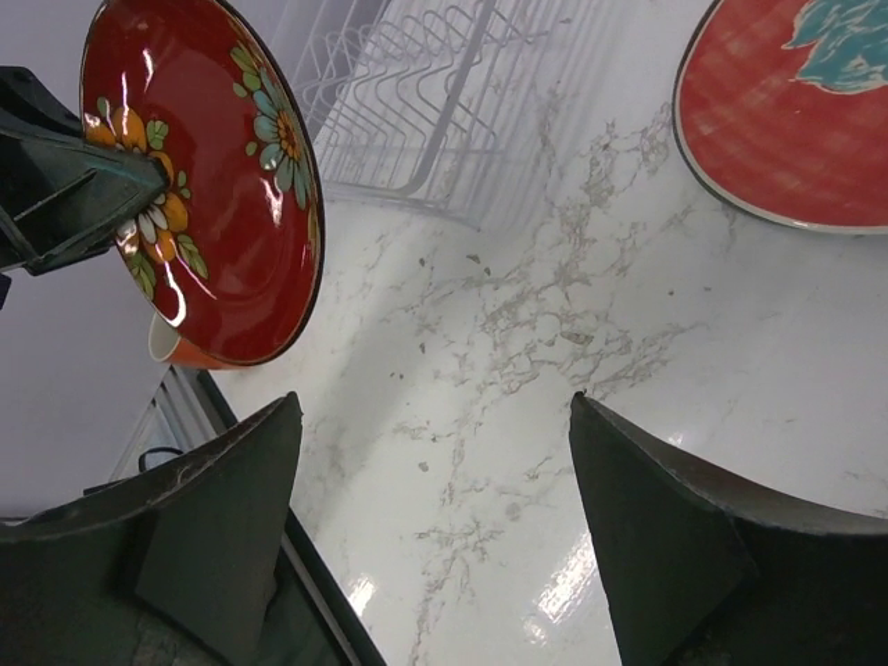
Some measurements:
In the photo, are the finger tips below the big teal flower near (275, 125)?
Yes
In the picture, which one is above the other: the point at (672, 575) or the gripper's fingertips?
The gripper's fingertips
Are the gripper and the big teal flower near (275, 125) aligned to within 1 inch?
No
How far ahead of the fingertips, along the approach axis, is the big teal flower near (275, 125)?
0.106 metres
